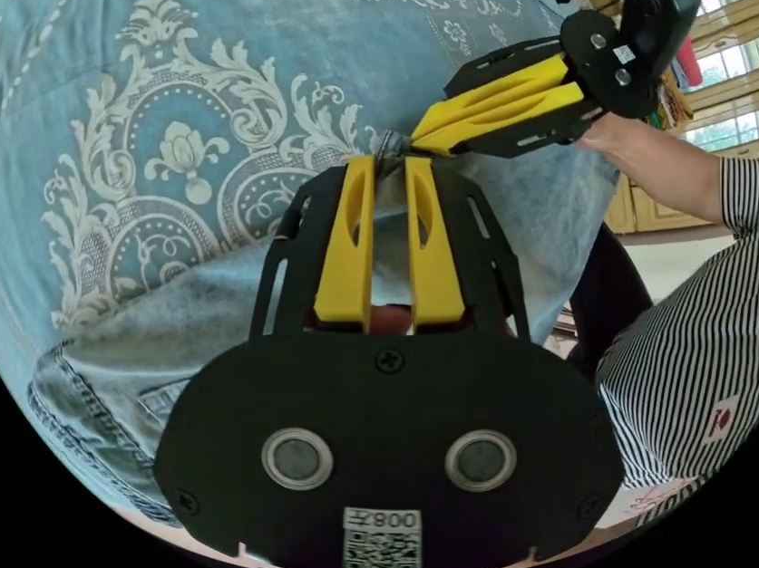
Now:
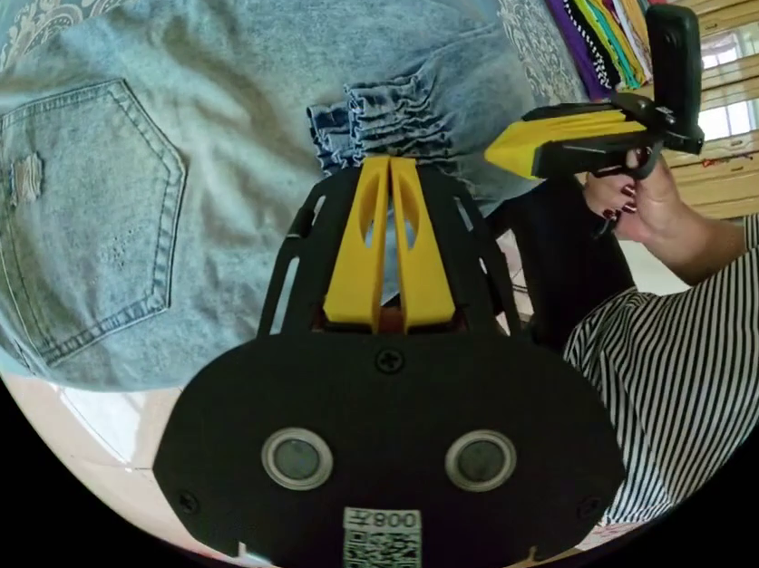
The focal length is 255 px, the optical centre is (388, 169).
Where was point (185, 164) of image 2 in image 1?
hidden
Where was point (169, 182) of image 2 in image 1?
hidden
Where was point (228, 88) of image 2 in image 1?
hidden
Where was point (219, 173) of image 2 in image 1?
hidden
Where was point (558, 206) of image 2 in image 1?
[603, 261]
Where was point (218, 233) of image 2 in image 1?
hidden
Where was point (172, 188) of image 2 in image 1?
hidden
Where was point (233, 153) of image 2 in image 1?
hidden
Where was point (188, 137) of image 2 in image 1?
hidden
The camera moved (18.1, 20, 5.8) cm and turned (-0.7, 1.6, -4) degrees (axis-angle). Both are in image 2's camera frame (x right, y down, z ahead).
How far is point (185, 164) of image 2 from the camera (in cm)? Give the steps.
Same point in image 1: hidden, so can't triangulate
Depth ≈ 16.5 cm
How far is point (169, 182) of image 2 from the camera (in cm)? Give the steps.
Same point in image 1: hidden, so can't triangulate
Depth ≈ 15.7 cm
